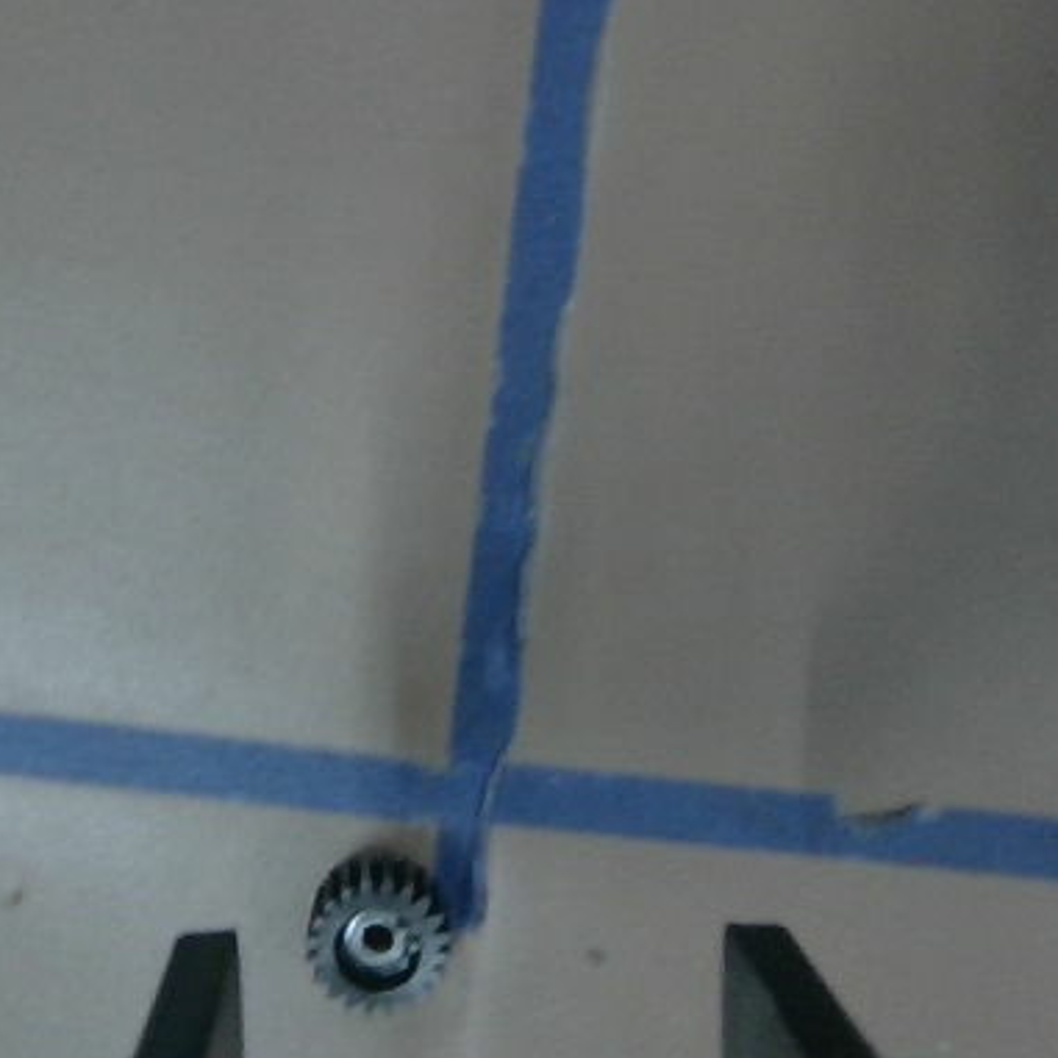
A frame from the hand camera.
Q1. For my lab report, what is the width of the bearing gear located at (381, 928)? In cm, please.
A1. 2.1

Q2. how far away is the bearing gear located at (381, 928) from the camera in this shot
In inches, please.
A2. 7.8

